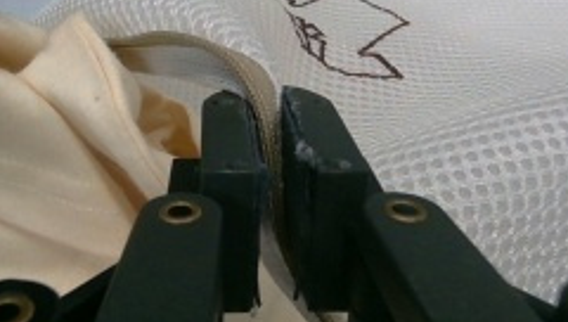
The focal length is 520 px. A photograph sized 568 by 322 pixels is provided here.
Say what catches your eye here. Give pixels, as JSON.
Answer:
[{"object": "mesh bag", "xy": [500, 69]}]

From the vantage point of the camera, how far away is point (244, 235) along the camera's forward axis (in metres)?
0.080

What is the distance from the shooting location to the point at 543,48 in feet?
0.827

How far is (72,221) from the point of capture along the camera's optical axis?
0.425 ft

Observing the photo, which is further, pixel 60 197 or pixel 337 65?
pixel 337 65

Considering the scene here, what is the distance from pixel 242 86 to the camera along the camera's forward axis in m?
0.118

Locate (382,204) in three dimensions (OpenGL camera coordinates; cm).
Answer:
(1.4, -0.6, -7.6)

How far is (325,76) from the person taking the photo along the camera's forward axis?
0.772 feet

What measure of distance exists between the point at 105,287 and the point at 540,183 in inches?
4.48

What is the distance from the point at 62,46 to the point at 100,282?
0.071 m

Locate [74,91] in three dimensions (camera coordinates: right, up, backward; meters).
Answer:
(-0.047, 0.015, -0.110)

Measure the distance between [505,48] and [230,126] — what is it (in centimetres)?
20.3

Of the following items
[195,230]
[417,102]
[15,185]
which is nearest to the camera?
[195,230]

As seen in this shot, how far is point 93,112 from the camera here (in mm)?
109

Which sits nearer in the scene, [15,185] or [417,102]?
[15,185]

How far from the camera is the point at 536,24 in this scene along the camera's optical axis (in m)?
0.259

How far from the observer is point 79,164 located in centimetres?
11.8
